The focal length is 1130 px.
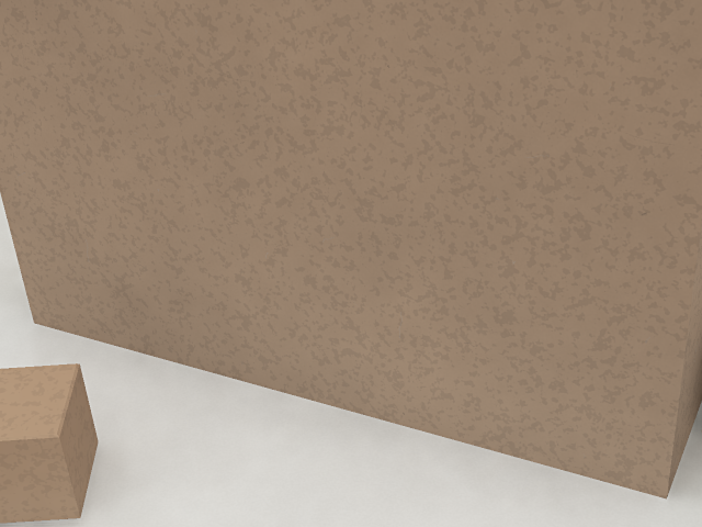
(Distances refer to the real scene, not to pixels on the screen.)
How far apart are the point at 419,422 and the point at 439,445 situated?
1.1cm

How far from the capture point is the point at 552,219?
1.075 ft

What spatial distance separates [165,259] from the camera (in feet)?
1.348

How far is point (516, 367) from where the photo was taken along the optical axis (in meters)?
0.362

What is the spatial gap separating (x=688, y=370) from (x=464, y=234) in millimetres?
80

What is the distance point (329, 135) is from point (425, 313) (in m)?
0.067

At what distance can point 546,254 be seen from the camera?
0.335 metres

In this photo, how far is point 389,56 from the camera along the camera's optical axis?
0.324 metres

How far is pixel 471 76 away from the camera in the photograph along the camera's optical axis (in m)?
0.316

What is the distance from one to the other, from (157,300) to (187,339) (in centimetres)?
1.9

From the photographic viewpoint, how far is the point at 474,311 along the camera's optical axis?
358 mm

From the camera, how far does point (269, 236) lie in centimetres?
38.2

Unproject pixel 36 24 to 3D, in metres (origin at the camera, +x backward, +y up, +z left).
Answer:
(-0.380, 0.081, 0.106)

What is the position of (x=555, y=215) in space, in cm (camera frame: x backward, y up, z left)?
(-32.7, 1.4, -5.9)

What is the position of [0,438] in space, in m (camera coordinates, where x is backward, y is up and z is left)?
(-0.351, -0.055, 0.109)

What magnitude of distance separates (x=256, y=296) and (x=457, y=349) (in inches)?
3.02

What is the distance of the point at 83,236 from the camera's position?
1.393ft
